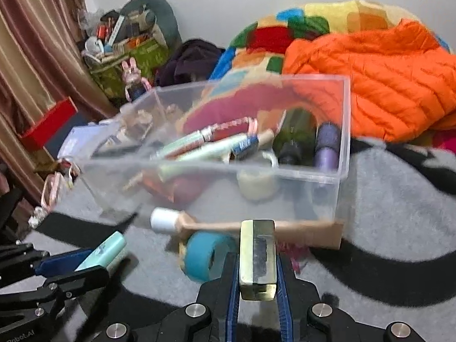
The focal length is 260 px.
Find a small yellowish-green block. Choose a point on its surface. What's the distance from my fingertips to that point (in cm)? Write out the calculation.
Where the fingertips would meet: pixel (255, 269), depth ≈ 12.9 cm
Small yellowish-green block: pixel (258, 261), depth ≈ 11.2 cm
Ahead = object depth - fingertip depth = 11.2 - 12.9 = -1.7 cm
Right of the fingertips ≈ 0.1 cm
Down from the fingertips ≈ -0.9 cm
Straight-line distance = sqrt(ahead^2 + right^2 + down^2) = sqrt((-1.7)^2 + 0.1^2 + (-0.9)^2) = 1.9 cm
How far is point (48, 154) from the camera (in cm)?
85.3
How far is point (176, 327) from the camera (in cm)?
6.9
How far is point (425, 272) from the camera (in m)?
0.152
